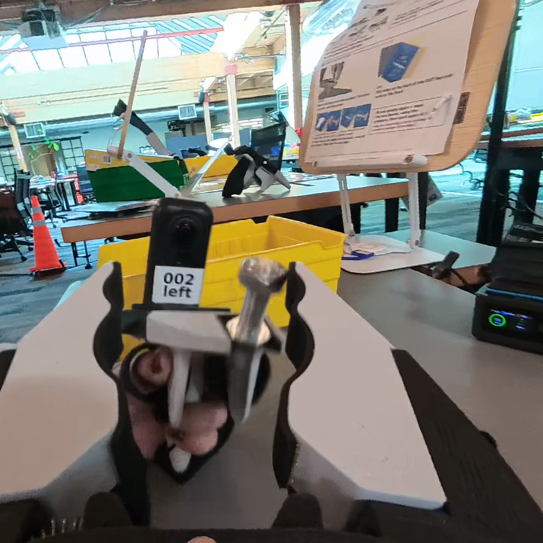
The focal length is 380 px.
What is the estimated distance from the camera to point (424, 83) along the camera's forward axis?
63.1 cm

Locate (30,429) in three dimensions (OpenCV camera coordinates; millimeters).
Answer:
(-46, 30, 63)

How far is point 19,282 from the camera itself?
10.300 feet

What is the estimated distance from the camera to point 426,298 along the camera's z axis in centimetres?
54.1

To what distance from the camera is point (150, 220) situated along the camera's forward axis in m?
0.733

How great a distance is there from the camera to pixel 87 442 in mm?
63

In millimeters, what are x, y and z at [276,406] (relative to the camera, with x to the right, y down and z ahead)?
(1, 118, 327)

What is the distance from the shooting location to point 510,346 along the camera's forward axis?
40.8 cm

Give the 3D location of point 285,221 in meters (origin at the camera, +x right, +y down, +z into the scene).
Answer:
(0.013, -0.071, 0.586)

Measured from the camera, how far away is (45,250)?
3.288 m

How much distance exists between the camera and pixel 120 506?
5.4 centimetres

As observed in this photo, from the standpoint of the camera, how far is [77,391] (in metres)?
0.073
